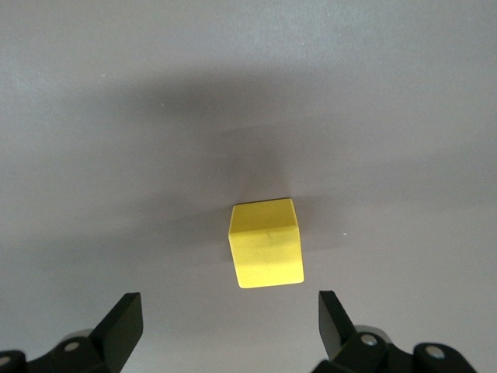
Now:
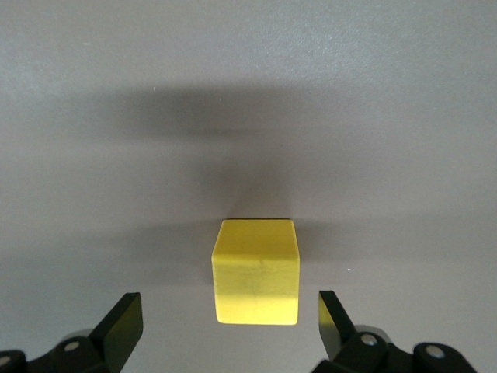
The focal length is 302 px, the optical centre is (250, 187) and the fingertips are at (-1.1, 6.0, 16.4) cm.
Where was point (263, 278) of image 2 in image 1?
[272, 248]
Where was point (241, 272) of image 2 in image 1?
[253, 245]
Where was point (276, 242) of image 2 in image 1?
[279, 218]
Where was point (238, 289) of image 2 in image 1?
[253, 259]
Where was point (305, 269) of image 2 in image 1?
[306, 238]
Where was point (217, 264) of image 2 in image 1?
[233, 241]
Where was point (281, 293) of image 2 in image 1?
[288, 258]
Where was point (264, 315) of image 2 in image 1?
[276, 277]
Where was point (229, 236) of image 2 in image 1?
[240, 218]
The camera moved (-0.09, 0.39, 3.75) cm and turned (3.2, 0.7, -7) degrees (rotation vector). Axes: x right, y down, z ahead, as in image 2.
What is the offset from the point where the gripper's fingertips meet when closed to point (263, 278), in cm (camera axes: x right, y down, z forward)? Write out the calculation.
In image 1: (272, 248)
Lens distortion: small, but the point shifts too little to triangulate reliably
Estimated depth: about 16.5 cm
Right of the camera = (x - centre x) * depth / focal length = (263 - 250) * 16.5 / 302 = 0.7 cm
Down from the camera = (y - centre y) * depth / focal length = (278 - 187) * 16.5 / 302 = 5.0 cm
From the fingertips = (right, down, depth) - fingertips = (0.7, 5.0, 16.5) - (-1.1, 6.0, 16.4) = (1.8, -1.0, 0.1) cm
Between the fingers? yes
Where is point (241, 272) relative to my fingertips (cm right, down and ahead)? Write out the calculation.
In image 1: (253, 245)
Lens distortion: small
Corrected for the turn = (253, 245) rotated by (-3.2, -0.7, 7) degrees = (241, 262)
Disparity in y = 262 - 272 = -10 px
Pixels from centre = 262 - 187 = 75 px
Depth = (focal length * move down - pixels from centre * move ahead) / disparity = (302 * 0.39 - 75 * 3.75) / (-10) = (117.78 - 281.25) / (-10) = -163.47 / (-10) = 16.3 cm
Right of the camera = (x - centre x) * depth / focal length = (241 - 250) * 16.3 / 302 = -0.5 cm
Down from the camera = (y - centre y) * depth / focal length = (272 - 187) * 16.3 / 302 = 4.6 cm
From the fingertips = (right, down, depth) - fingertips = (-0.5, 4.6, 16.3) - (-1.1, 6.0, 16.4) = (0.6, -1.4, -0.1) cm
Between the fingers? maybe
